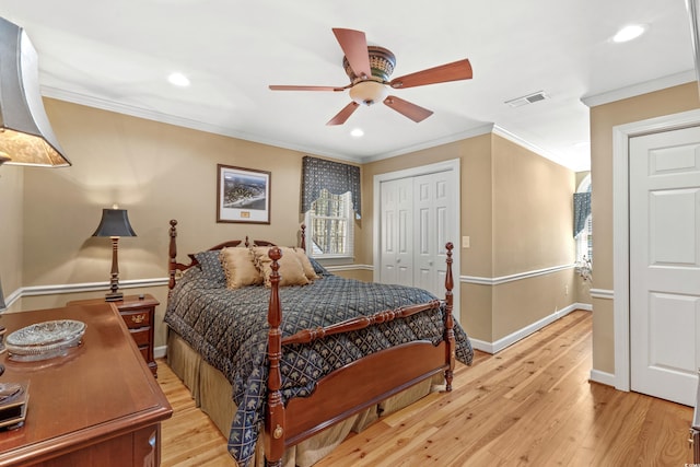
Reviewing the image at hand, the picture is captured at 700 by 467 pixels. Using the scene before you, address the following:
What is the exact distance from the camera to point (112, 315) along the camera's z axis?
156cm

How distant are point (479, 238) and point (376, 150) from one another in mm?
1875

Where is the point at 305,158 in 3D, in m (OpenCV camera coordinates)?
(-0.59, -1.01, 4.39)

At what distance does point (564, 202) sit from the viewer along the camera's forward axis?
17.0 feet

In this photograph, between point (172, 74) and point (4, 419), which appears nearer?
point (4, 419)

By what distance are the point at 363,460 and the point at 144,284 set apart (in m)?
2.59

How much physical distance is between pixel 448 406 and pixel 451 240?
199cm

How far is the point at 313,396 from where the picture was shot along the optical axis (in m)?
1.78

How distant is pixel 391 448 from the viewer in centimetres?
196

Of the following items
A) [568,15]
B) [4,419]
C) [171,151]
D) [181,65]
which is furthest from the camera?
[171,151]

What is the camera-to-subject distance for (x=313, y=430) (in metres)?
1.79

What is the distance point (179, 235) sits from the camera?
3.40 m

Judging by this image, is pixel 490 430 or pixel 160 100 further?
pixel 160 100

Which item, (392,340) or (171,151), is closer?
(392,340)

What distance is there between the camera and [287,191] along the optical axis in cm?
425

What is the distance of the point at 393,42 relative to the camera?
6.73 feet

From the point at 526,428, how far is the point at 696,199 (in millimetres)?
2093

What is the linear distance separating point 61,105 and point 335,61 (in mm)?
2393

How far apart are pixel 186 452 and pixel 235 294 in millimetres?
1028

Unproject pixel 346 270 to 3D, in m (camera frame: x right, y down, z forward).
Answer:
(-0.06, 0.55, 4.88)

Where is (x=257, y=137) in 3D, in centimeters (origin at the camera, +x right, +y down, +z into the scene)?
(-111, -116, 396)

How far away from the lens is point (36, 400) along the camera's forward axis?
0.77 m

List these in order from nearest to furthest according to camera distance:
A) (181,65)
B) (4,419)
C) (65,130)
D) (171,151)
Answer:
(4,419)
(181,65)
(65,130)
(171,151)
